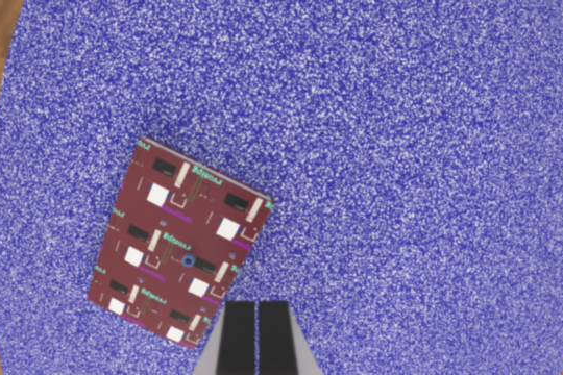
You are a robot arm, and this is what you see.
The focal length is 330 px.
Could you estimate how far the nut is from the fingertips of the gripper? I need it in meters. 0.191 m
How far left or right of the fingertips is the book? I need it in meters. Left 0.072 m
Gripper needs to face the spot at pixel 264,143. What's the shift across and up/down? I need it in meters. Right 0.006 m / up 0.027 m
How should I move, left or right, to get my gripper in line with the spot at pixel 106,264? Left
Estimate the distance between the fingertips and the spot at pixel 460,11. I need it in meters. 0.302 m
